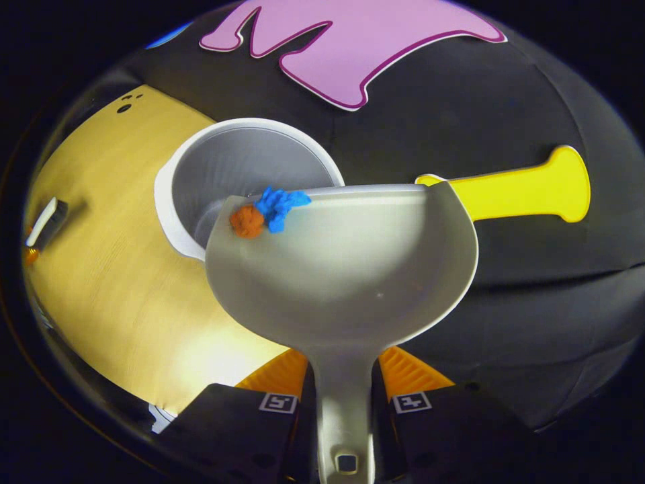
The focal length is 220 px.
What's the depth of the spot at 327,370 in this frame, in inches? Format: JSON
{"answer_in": 3.8}

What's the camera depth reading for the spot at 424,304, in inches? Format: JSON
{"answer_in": 5.4}

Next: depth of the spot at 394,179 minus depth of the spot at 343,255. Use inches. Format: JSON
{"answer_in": 5.8}

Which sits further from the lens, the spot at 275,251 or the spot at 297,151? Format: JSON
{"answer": "spot at 297,151"}

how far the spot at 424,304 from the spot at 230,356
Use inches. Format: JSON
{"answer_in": 15.5}

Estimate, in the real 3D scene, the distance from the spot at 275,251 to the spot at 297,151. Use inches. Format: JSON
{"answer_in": 7.3}

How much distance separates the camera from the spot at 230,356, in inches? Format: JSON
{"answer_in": 13.5}

